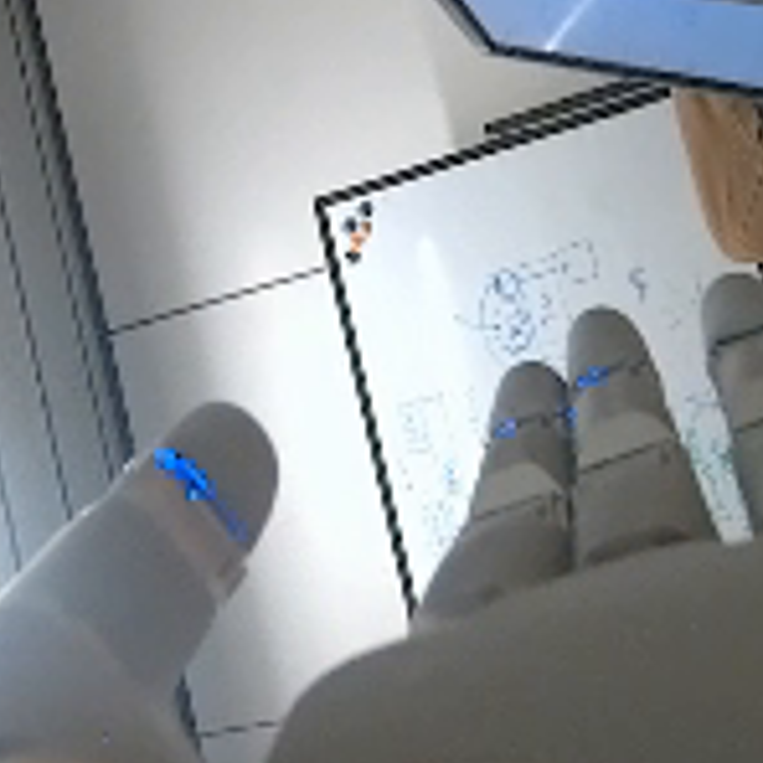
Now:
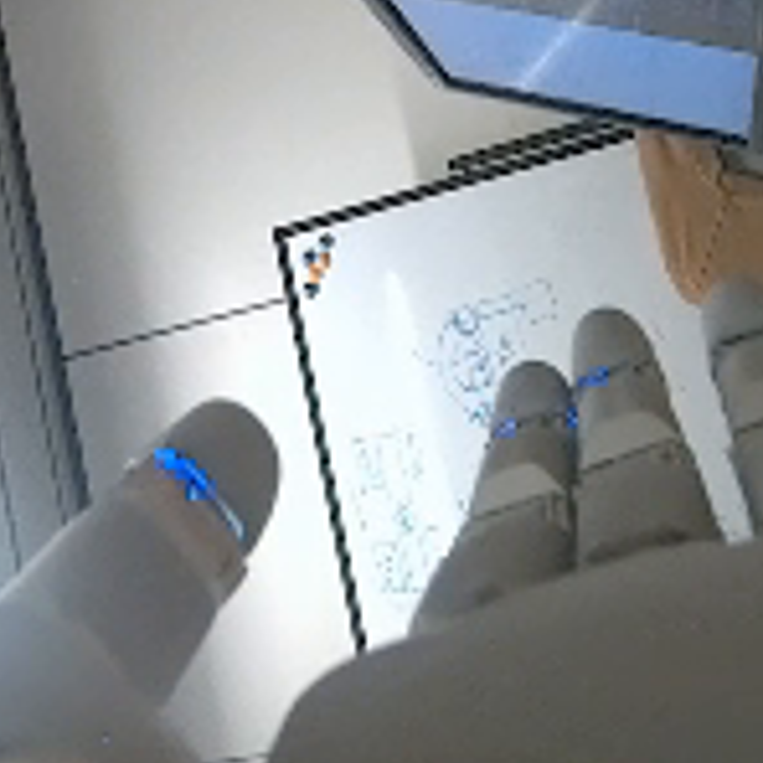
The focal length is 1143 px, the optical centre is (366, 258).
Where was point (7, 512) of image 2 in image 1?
[60, 487]
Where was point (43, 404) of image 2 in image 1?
[92, 379]
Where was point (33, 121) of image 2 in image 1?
[71, 99]
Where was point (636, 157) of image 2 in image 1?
[675, 116]
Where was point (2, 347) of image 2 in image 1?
[49, 324]
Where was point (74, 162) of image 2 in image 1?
[113, 139]
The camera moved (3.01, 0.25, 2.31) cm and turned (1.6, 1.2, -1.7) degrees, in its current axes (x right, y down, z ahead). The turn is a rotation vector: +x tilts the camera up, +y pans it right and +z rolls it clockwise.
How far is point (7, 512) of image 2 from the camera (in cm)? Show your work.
In image 1: (60, 487)
Lens distortion: small, but non-square pixels can throw off triangulation
Depth ~ 229.2 cm
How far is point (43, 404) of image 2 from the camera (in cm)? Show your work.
In image 1: (92, 379)
Lens distortion: small, but non-square pixels can throw off triangulation
Depth ~ 248.6 cm
